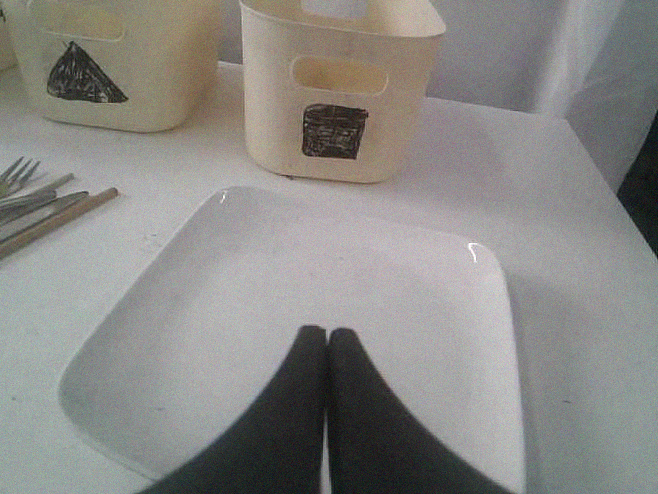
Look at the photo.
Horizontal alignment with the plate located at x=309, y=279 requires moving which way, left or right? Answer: left
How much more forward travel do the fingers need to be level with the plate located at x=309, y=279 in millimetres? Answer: 235 millimetres
